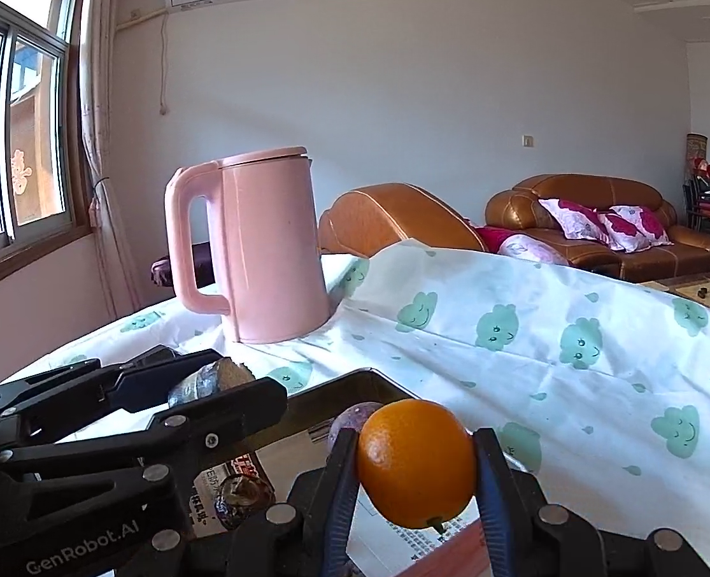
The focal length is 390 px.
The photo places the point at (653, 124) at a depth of 284 cm.
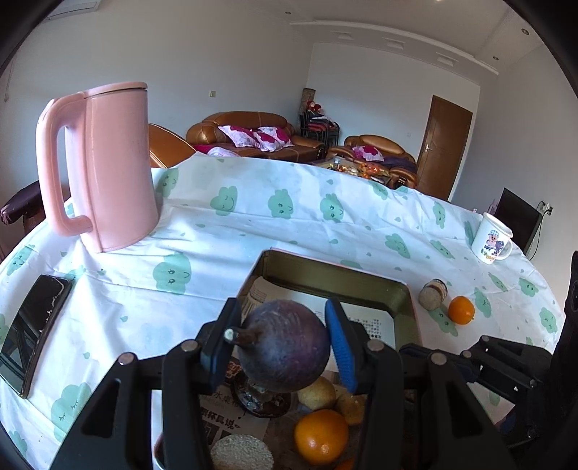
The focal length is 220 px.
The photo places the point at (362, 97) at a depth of 340 cm.
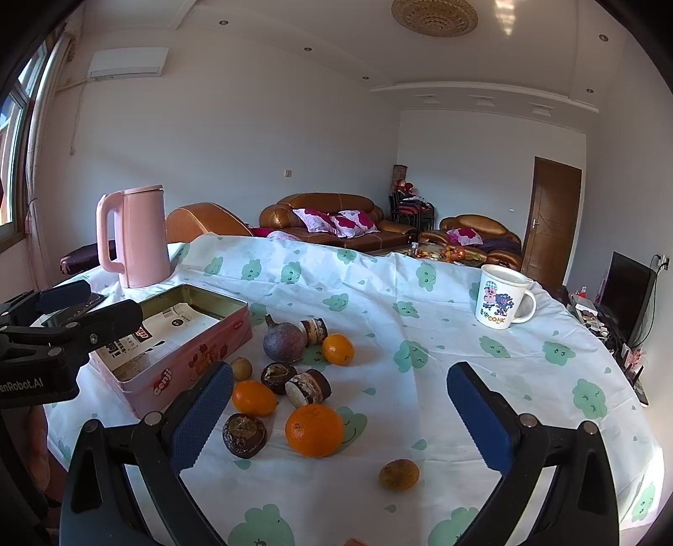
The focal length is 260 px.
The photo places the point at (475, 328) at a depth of 40 cm.
